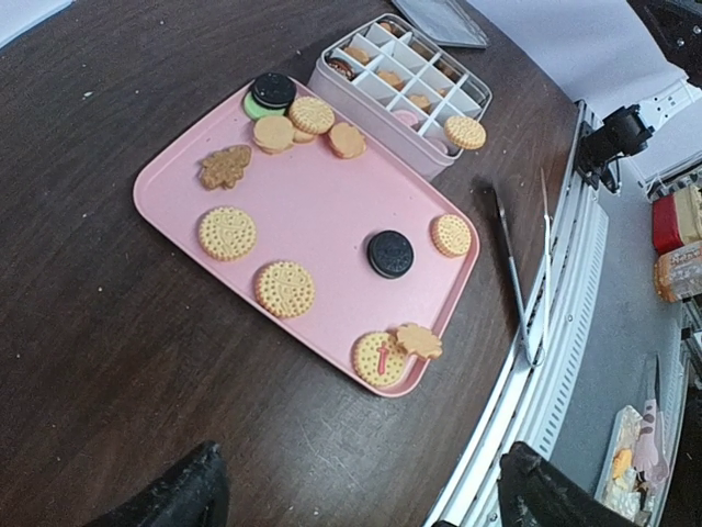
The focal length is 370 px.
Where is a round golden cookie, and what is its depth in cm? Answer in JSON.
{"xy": [283, 282], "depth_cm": 29.7}
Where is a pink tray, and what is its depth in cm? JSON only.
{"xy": [315, 205], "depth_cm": 33.9}
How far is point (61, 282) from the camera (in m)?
0.231
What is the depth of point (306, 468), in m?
0.271
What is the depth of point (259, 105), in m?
0.337
